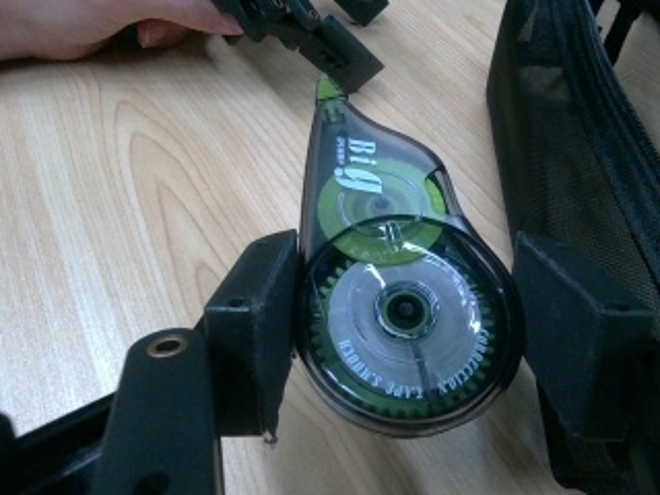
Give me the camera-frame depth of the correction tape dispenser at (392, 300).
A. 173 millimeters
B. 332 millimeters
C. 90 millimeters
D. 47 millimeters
C
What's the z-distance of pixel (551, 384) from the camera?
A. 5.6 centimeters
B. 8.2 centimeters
B
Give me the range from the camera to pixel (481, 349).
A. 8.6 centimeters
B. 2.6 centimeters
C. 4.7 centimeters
A
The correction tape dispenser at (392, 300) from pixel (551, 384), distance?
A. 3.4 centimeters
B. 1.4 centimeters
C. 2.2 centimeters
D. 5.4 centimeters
A
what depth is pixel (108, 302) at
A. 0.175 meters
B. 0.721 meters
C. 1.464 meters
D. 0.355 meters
A
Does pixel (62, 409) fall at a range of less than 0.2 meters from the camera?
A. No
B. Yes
B
